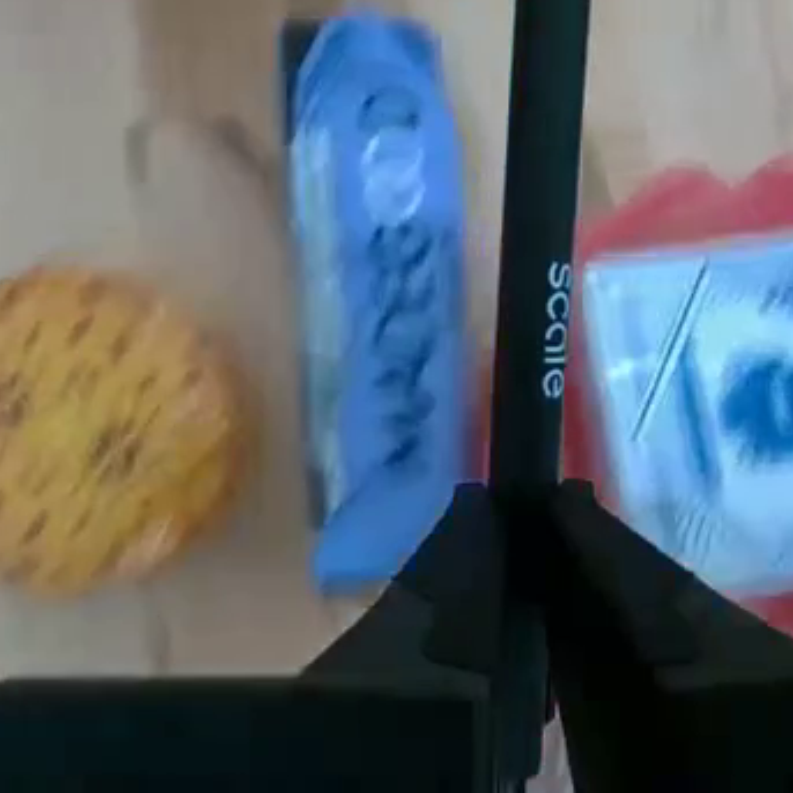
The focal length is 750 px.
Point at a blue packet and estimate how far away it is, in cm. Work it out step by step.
Pixel: (375, 146)
Edge pixels: (304, 305), (463, 296)
Size in pixels = sqrt((463 - 304)**2 + (305 - 296)**2) = 159 px
Actual size ~ 3.7 cm
Depth = focal length * actual size / size in pixels = 750 * 3.7 / 159 = 17.5 cm
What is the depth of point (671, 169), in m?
0.192
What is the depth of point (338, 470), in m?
0.163
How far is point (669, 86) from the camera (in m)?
0.195
